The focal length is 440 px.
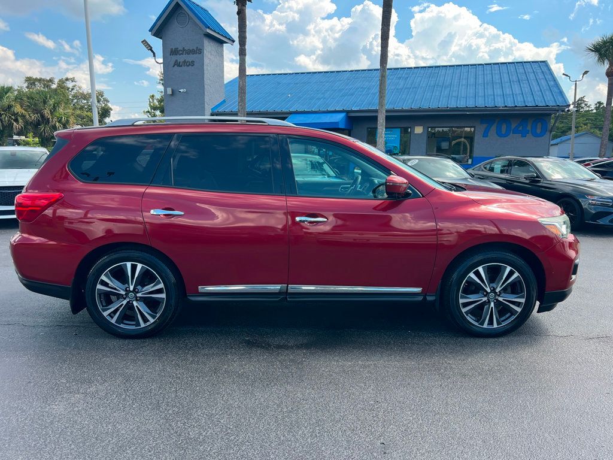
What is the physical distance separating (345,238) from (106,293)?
6.68 ft

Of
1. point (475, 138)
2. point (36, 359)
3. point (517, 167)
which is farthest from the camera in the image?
point (475, 138)

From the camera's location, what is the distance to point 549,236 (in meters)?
3.62

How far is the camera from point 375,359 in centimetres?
340

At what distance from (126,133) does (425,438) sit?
10.7 feet

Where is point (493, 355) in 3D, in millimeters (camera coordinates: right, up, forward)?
(1477, -990, 3473)

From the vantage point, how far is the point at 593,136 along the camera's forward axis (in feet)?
205

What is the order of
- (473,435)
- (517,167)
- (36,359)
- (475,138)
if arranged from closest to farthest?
(473,435), (36,359), (517,167), (475,138)

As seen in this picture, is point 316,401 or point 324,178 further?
point 324,178

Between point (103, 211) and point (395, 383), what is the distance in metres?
2.61

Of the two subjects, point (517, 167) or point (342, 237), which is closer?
point (342, 237)

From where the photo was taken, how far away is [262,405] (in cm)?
279

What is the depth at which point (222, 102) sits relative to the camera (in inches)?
896

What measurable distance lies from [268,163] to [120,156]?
1.27 metres

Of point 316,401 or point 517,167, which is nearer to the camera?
point 316,401

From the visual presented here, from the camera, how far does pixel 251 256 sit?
11.6 feet

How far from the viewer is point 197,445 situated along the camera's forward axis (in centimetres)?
241

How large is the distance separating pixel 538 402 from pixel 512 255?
1228 millimetres

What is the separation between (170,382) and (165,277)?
89 centimetres

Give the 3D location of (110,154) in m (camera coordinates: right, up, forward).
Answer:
(-1.67, 0.64, 3.75)

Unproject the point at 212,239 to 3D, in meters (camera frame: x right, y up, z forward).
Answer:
(-0.75, -0.07, 3.54)

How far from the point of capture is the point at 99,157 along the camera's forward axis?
3.74 m

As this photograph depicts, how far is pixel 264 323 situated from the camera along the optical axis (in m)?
4.11
